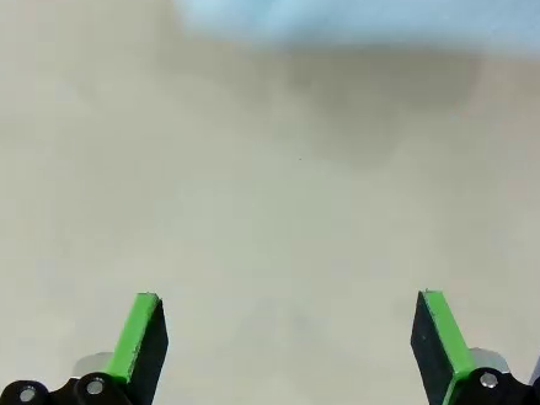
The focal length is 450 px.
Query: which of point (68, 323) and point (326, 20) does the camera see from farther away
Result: point (68, 323)
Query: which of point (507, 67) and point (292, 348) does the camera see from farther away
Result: point (292, 348)
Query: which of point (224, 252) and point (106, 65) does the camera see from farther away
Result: point (224, 252)
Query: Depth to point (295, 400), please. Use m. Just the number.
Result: 0.331
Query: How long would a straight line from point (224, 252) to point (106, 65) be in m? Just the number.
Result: 0.138
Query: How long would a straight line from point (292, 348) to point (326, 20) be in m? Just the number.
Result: 0.221
